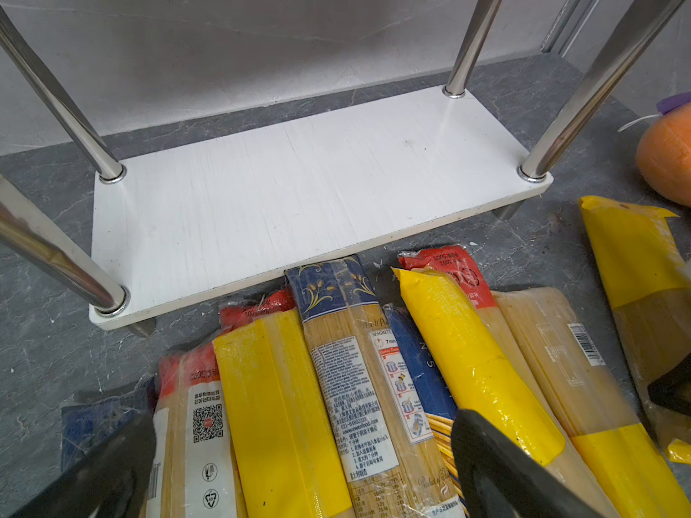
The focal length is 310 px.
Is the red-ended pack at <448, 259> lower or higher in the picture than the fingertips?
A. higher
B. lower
A.
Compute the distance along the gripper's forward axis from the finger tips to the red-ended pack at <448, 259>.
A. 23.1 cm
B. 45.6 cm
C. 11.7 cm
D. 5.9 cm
A.
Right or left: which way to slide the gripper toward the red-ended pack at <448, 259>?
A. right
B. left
A.
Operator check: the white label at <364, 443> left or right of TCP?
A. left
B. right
B.
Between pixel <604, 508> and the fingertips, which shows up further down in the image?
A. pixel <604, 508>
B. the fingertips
A.
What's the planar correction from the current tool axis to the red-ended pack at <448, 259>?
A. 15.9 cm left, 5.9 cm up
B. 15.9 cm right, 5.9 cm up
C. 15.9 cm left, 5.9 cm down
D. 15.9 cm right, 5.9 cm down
D.
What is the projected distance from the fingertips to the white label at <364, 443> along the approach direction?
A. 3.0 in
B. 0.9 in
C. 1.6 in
A.
